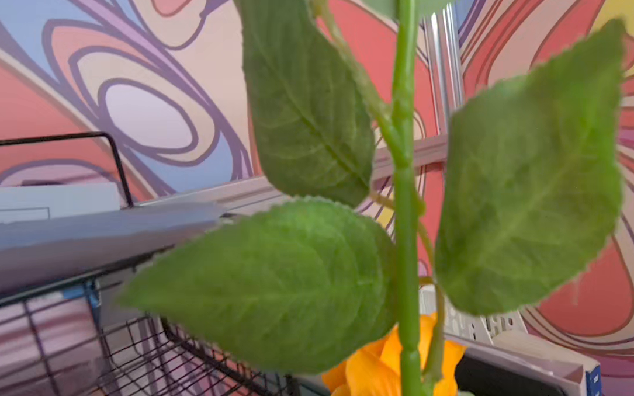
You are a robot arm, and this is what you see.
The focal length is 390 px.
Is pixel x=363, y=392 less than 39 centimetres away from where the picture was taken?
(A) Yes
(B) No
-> (A)
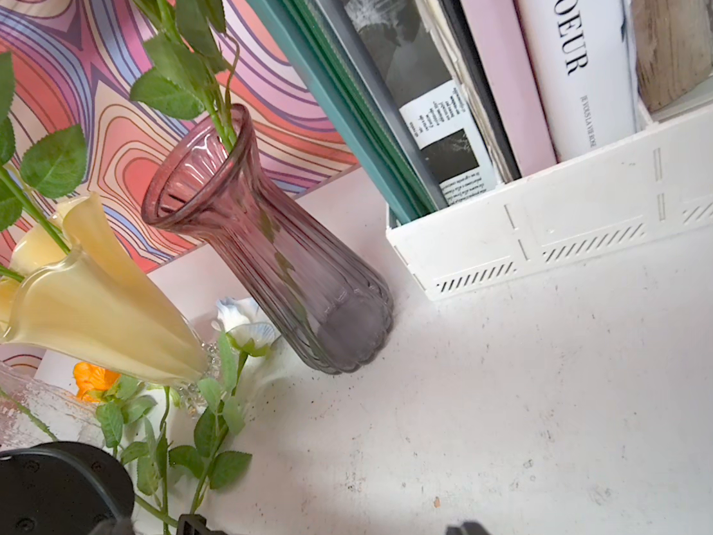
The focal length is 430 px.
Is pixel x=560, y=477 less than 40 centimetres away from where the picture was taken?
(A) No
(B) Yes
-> (B)
